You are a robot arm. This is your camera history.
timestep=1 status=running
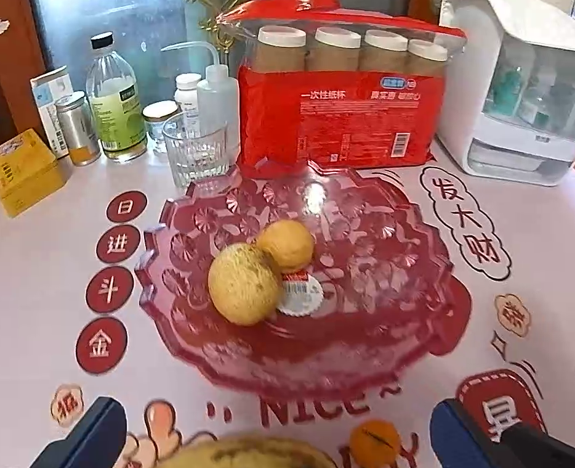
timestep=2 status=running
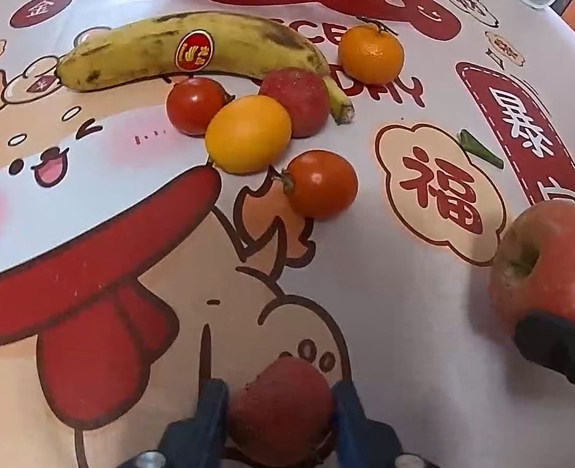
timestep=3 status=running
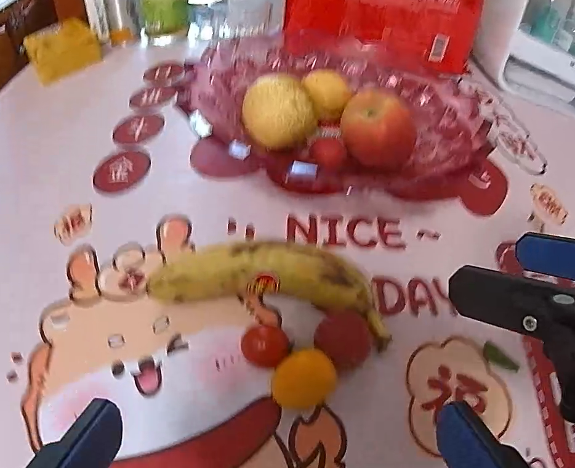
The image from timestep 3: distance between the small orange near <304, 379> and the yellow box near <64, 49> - 53.1 cm
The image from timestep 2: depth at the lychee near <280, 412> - 9.6 cm
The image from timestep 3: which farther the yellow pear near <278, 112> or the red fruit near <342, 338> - the yellow pear
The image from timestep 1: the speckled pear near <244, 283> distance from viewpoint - 29.5 cm
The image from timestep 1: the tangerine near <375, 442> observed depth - 23.1 cm
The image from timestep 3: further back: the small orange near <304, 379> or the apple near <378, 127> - the apple
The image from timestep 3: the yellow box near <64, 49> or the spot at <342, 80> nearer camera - the spot at <342, 80>
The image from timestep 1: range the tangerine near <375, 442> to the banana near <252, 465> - 8.8 cm
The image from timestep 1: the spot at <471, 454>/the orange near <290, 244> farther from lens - the orange near <290, 244>
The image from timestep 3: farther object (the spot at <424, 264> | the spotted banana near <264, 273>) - the spot at <424, 264>
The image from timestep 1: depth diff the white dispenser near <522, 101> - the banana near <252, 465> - 24.1 cm
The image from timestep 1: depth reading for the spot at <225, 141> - 45.8 cm
